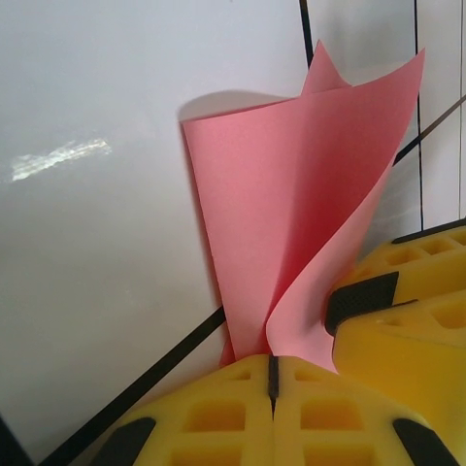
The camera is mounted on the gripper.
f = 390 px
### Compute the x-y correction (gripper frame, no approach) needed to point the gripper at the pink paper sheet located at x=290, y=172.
0.2 inches to the right, then 1.7 inches up

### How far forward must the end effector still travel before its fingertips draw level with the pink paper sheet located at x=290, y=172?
1.1 inches

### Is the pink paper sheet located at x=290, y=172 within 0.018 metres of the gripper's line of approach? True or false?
False

